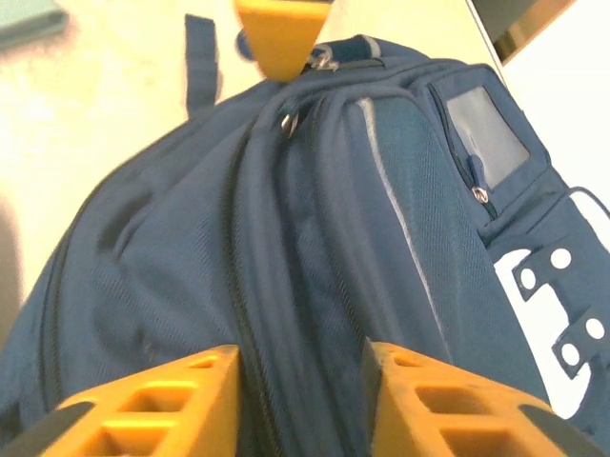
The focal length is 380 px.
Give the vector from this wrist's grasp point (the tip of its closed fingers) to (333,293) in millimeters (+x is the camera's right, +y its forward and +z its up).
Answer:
(10, 33, 11)

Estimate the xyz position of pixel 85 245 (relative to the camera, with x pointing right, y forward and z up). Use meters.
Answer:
(-0.074, 0.128, -0.006)

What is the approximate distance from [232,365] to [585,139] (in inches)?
22.91

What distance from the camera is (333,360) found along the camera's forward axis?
11.9 centimetres

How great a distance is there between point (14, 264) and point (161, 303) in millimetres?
135

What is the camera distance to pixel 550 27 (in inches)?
21.43

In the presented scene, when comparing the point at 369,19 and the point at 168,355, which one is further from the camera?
the point at 369,19

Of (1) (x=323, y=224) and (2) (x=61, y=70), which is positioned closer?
(1) (x=323, y=224)

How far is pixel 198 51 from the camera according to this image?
0.307 m

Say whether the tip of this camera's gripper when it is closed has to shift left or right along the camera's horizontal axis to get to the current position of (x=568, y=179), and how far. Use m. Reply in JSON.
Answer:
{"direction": "right", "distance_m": 0.361}

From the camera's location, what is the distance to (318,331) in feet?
0.403

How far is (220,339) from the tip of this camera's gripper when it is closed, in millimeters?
30

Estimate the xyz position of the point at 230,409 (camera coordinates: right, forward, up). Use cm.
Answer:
(-1.6, 8.2, -4.1)

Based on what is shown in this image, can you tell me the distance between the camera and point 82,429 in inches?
2.24

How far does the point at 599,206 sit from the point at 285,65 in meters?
0.502

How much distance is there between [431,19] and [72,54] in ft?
1.481

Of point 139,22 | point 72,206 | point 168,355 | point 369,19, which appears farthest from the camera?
point 369,19

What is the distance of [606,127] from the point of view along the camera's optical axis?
0.469 m

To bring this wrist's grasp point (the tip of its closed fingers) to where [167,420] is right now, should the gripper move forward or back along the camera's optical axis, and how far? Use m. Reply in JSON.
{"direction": "back", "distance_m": 0.034}

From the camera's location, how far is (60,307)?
0.122 metres

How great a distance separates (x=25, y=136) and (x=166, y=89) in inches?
3.94

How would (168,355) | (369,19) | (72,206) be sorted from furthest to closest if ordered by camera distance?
(369,19)
(72,206)
(168,355)

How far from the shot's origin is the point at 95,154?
0.790ft

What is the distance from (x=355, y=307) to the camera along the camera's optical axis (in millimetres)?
124

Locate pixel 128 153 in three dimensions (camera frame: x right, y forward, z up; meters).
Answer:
(-0.117, 0.250, 0.049)

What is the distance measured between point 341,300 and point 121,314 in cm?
7.1

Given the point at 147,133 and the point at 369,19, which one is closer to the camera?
the point at 147,133
